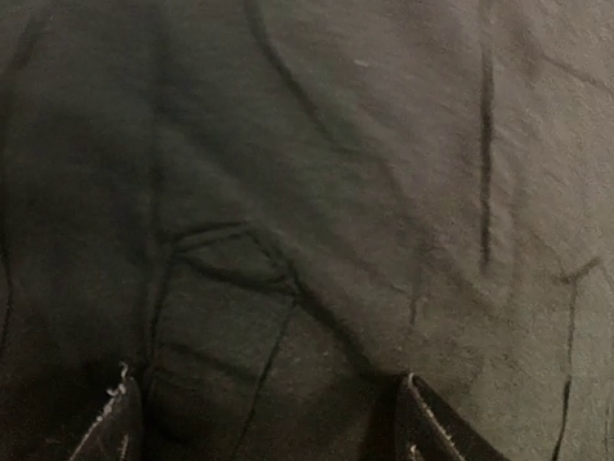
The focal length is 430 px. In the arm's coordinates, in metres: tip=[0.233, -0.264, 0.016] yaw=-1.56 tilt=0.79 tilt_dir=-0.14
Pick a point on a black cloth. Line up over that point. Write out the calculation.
Black cloth: pixel (283, 135)
Going straight down, the gripper lands at: (268, 401)
Offset right in the image ≈ 0.004 m
Offset up in the image ≈ 0.069 m
Image right, in the arm's axes = (cos(yaw), sin(yaw)) = (cos(-1.56), sin(-1.56)) = (0.011, -1.000)
Image up, in the arm's axes = (-sin(yaw), cos(yaw)) = (1.000, 0.011)
Move = offset right × image right + offset up × image up = 0.004 × (0.011, -1.000) + 0.069 × (1.000, 0.011) = (0.069, -0.003) m
Goal = tip + move = (0.233, -0.264) + (0.069, -0.003) = (0.302, -0.267) m
Length of the move = √(0.069² + (-0.003)²) = 0.069 m
Already lined up (within 0.02 m)? 0.069 ≥ 0.02, so no
